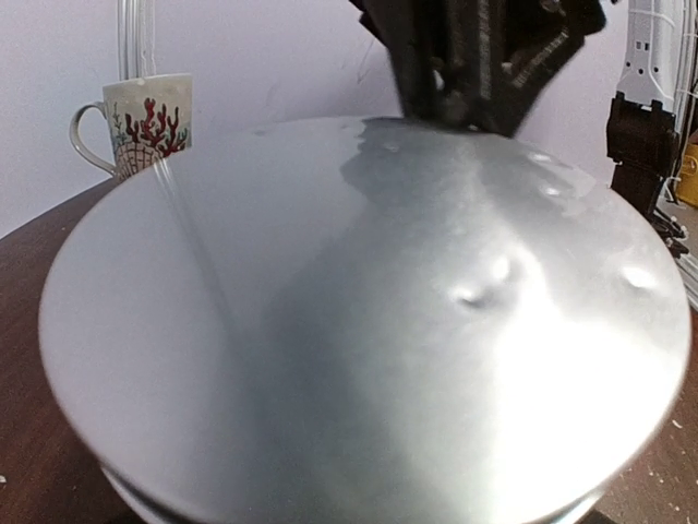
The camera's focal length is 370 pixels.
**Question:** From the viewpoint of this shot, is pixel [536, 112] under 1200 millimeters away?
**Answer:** yep

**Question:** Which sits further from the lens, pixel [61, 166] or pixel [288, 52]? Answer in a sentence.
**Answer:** Pixel [288, 52] lies farther out.

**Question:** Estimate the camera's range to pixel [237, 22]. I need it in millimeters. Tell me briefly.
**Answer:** 486 millimeters.

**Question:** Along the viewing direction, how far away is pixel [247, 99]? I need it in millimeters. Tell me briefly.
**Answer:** Close to 551 millimeters.

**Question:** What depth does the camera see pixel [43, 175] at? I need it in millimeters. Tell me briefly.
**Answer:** Roughly 366 millimeters.

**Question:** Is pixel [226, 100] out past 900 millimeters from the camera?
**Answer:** nope

